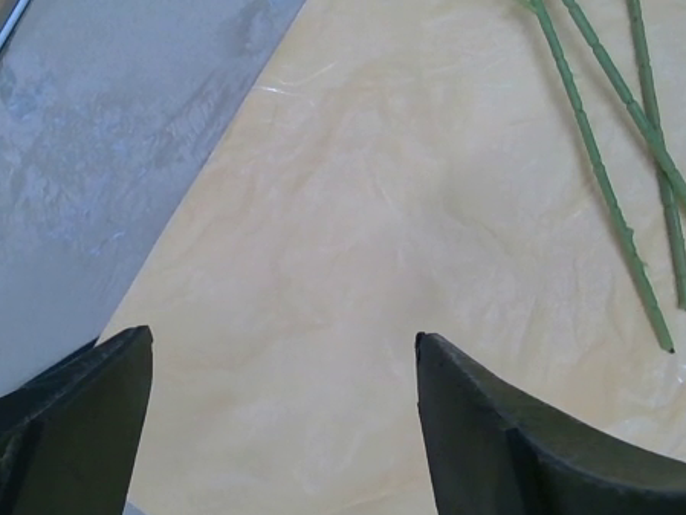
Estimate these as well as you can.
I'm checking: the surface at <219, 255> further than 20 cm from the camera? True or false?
true
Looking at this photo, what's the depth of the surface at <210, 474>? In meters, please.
about 0.331 m
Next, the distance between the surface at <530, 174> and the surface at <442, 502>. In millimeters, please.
about 211 mm
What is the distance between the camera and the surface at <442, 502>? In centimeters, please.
about 12.2 cm
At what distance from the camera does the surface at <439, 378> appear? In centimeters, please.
about 12.4 cm
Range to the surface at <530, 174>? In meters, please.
about 0.299 m
